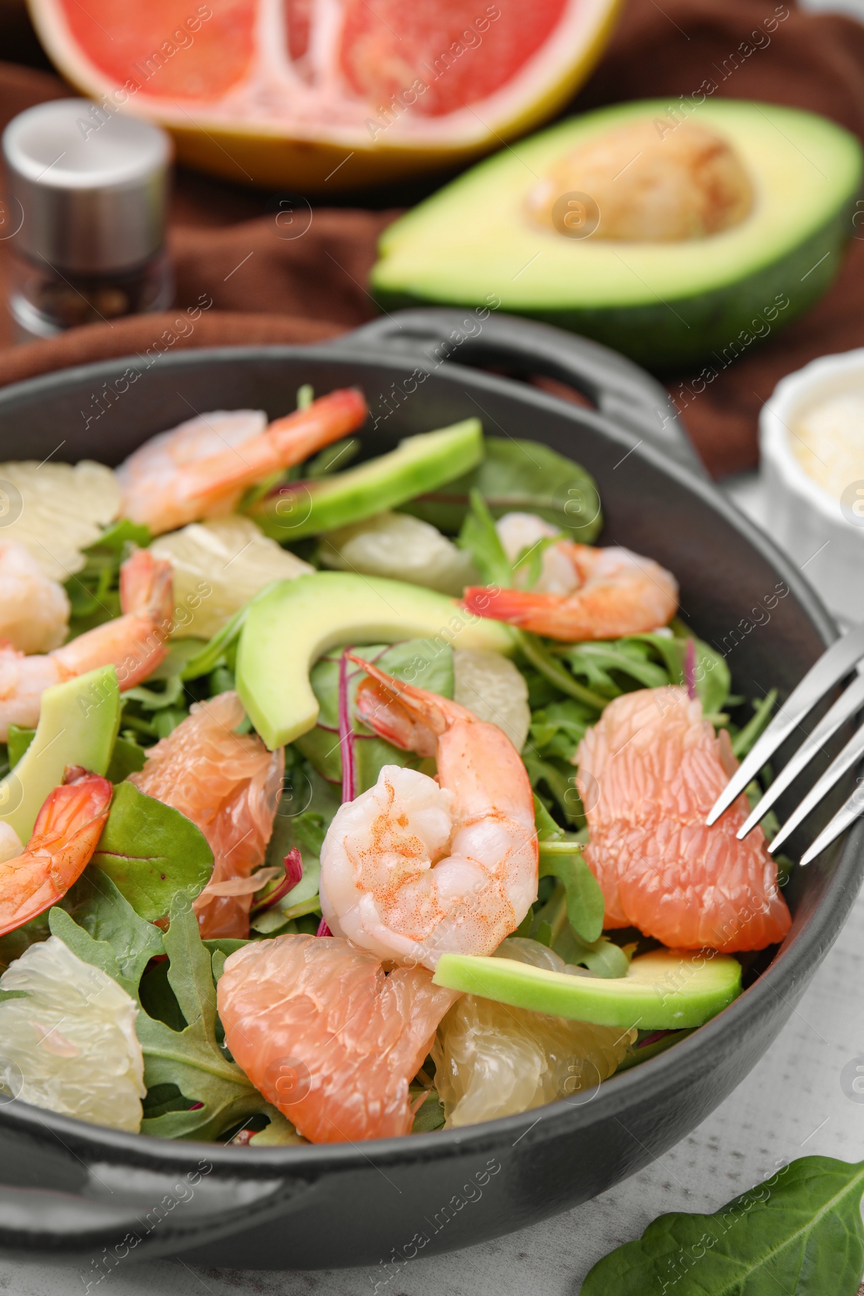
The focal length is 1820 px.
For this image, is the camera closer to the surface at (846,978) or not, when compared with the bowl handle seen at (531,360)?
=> yes
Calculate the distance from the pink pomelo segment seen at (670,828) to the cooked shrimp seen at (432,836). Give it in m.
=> 0.049 metres
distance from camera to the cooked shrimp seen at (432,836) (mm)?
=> 305 millimetres
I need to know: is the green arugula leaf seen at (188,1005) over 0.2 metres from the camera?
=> yes
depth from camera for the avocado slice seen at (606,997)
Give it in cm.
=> 29.4 centimetres
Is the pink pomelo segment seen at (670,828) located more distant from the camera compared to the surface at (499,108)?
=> no
